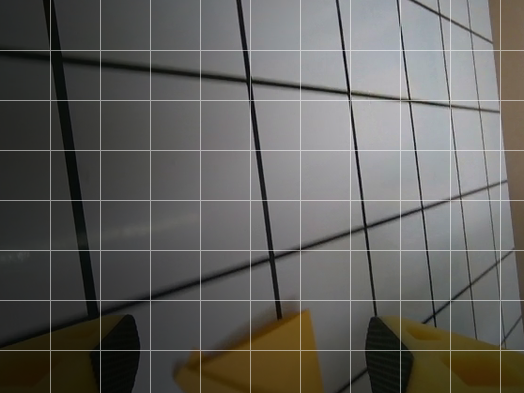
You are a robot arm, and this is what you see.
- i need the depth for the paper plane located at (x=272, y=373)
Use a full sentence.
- From the lens, the paper plane located at (x=272, y=373) is about 19.5 cm away.
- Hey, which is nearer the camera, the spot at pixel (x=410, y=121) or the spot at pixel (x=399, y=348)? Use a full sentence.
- Between the spot at pixel (x=399, y=348) and the spot at pixel (x=410, y=121), the nearer to the camera turns out to be the spot at pixel (x=399, y=348).
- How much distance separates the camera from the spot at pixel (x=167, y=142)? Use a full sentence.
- In camera coordinates, the spot at pixel (x=167, y=142) has a depth of 16.8 cm.
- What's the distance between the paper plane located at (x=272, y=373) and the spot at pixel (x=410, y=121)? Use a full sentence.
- The estimated distance from the spot at pixel (x=410, y=121) to the paper plane located at (x=272, y=373) is 25.5 cm.
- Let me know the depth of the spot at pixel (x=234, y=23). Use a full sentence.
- The spot at pixel (x=234, y=23) appears at a camera distance of 20.2 cm.
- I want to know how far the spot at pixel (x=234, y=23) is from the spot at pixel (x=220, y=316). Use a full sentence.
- The distance from the spot at pixel (x=234, y=23) to the spot at pixel (x=220, y=316) is 15.5 cm.
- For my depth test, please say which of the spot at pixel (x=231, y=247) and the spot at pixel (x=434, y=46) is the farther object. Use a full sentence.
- As for the spot at pixel (x=231, y=247) and the spot at pixel (x=434, y=46), the farther away is the spot at pixel (x=434, y=46).
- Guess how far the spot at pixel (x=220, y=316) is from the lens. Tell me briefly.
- The spot at pixel (x=220, y=316) sits 18.3 cm from the camera.
